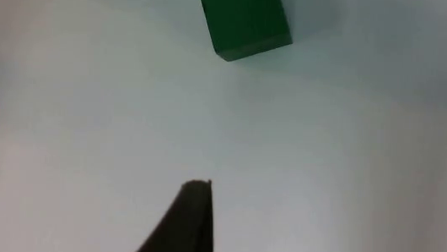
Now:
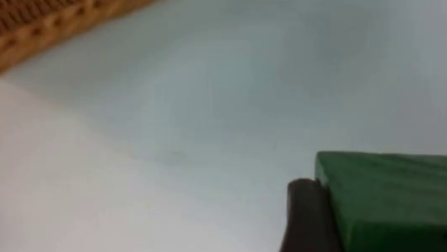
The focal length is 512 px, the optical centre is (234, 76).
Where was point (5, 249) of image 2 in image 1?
[47, 96]
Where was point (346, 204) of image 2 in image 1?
on the gripper
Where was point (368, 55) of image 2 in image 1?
out of view
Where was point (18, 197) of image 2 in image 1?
[49, 58]
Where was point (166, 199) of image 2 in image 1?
[156, 37]
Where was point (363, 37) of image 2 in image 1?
out of view
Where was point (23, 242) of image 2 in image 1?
[59, 88]
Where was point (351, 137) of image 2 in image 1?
out of view
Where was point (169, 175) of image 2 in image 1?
[154, 19]
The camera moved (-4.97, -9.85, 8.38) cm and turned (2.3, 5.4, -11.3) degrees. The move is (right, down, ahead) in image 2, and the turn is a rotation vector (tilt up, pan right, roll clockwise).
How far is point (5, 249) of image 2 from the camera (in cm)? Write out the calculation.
Match in image 1: (47, 96)
Lens distortion: small
With the camera's turn undone = (47, 96) rotated by (-2.3, -5.4, 11.3) degrees = (-12, 74)
Parallax in y = 74 - 249 = -175 px
Pixels from centre = 74 - 76 = -2 px
Depth = (focal length · move down - pixels from centre · move ahead) / parallax = (512 · (-9.85) - (-2) · 8.38) / (-175) = (-5043.2 - (-16.76)) / (-175) = -5026.44 / (-175) = 28.7 cm
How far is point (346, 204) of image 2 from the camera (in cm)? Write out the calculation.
Match in image 1: it moves with the camera, so can't triangulate
Depth by eye ≈ 9.8 cm
